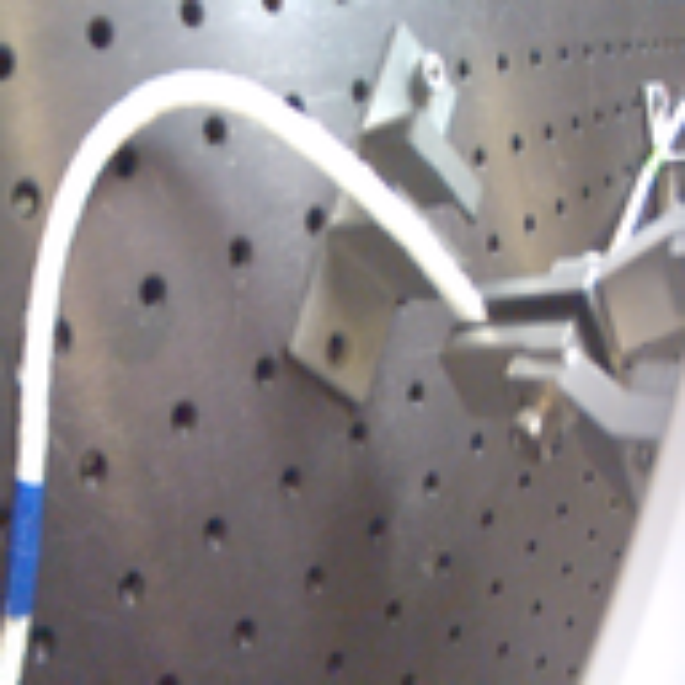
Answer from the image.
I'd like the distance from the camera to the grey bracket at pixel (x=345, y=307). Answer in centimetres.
16.1 cm

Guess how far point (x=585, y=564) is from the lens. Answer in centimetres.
26.1 cm

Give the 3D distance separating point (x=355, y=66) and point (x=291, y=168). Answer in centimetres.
3.5 cm

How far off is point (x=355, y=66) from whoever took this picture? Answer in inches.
6.5 in

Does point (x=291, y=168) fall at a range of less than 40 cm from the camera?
yes

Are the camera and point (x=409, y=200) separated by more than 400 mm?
no

